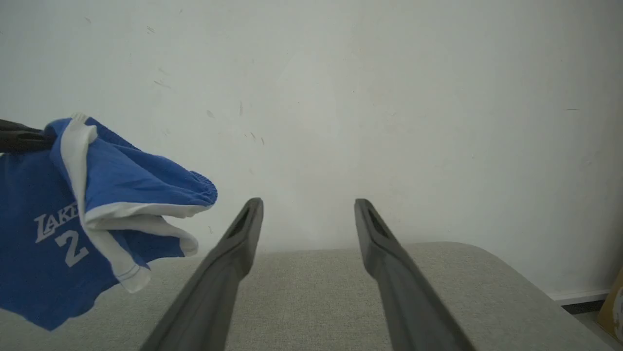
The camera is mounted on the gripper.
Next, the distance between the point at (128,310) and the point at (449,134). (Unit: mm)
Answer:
609 millimeters.
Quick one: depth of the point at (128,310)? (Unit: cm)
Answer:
31.3 centimeters.
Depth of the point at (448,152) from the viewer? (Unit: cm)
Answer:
49.2 centimeters.
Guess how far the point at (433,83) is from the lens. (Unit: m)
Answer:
0.444 meters.
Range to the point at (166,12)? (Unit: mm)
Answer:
403 millimeters.
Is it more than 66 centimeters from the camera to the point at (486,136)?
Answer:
No.
